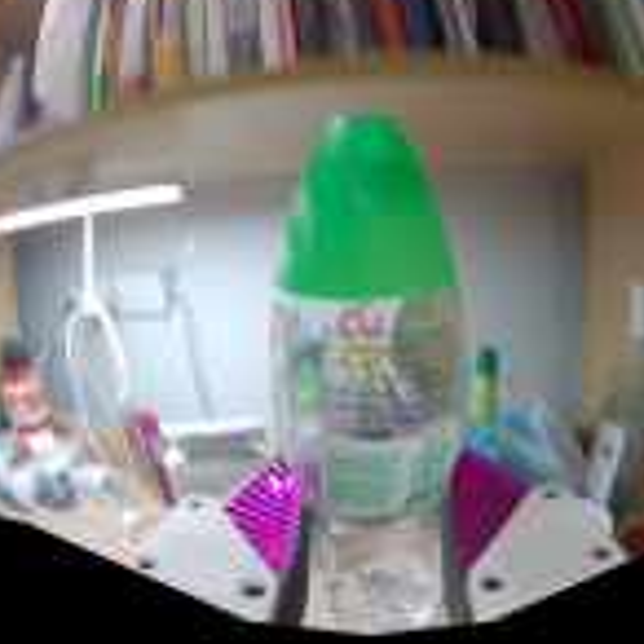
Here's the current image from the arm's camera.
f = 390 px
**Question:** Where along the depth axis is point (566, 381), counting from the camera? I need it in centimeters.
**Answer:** That's 56.5 cm.

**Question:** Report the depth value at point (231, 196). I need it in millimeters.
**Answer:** I'd estimate 598 mm.

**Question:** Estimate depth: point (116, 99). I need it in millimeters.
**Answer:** The depth is 246 mm.

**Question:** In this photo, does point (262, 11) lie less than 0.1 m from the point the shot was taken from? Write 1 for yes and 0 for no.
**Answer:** 0

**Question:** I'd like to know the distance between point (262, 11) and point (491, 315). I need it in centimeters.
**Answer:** Best guess: 52.2 cm.

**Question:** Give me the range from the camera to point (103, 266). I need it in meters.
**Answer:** Looks like 0.644 m.

